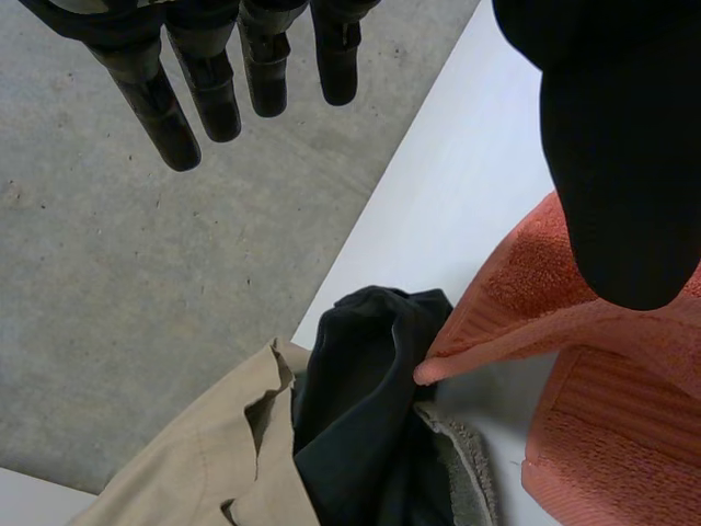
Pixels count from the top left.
Give me the range from the camera to pixel x=399, y=275. A rough figure will do. Reply in plain English.

Relative to the camera, pixel x=399, y=275 sits at a depth of 43 cm.

How far is it from pixel x=386, y=262 over to the black garment at x=372, y=416? A rough figure will do. Reply in plain English.

The distance of pixel x=386, y=262 from the black garment at x=372, y=416 is about 30 cm.

Guess how far pixel x=96, y=330 is from the lens. A rough figure will do. Reply in plain English.

From the viewpoint of this photo, pixel x=96, y=330 is 58 cm away.

Could you figure out which of pixel x=452, y=192 and the black garment at x=372, y=416 is farther away? Reply in plain English.

Depth comparison of pixel x=452, y=192 and the black garment at x=372, y=416: the farther is pixel x=452, y=192.

